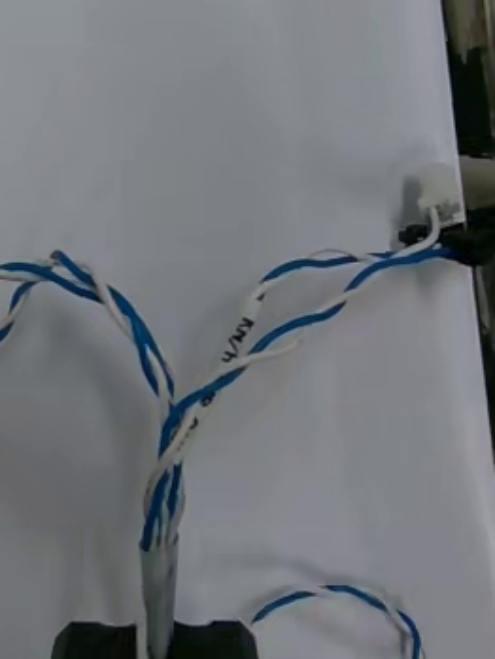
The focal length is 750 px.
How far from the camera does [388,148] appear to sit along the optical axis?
4.73 inches

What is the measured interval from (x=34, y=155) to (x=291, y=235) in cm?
4.2

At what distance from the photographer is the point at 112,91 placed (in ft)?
0.361

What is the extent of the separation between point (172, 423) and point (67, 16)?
66 millimetres

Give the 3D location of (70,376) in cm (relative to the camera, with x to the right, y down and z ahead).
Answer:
(-2.8, 0.8, 11.8)

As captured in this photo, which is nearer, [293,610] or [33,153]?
[33,153]

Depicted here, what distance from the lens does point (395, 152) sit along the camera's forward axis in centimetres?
12.1

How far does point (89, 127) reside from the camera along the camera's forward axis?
0.362 ft

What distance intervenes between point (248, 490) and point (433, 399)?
0.034 metres

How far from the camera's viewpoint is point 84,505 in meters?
0.122

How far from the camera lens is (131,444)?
4.79 inches

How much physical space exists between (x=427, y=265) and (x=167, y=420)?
0.049 metres

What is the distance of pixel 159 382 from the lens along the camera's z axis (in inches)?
4.73

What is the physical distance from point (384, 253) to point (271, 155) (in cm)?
2.4

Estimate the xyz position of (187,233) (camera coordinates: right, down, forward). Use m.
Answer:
(-0.009, -0.015, 0.117)

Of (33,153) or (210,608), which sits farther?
(210,608)

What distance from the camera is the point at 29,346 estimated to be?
11.5cm

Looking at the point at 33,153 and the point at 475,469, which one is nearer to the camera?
the point at 33,153

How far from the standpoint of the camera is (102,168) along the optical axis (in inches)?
4.41

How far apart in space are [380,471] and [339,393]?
16 millimetres

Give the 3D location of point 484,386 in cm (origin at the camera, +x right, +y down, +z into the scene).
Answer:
(3.9, 0.9, 13.1)
